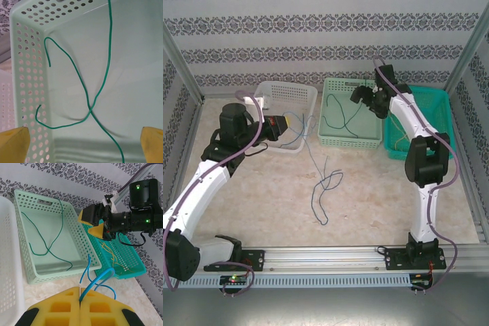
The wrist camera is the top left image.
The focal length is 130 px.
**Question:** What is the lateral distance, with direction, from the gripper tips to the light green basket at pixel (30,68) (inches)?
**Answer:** left by 4.2 in

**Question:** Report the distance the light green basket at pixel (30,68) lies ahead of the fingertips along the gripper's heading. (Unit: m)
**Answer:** 0.183 m

